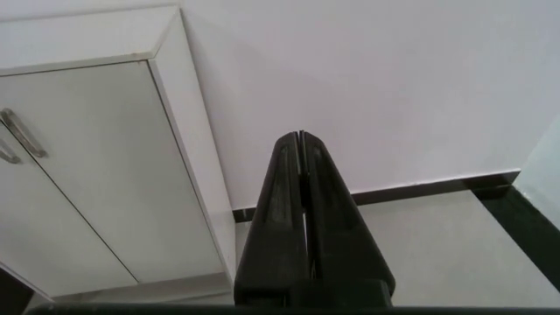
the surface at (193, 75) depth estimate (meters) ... 0.687
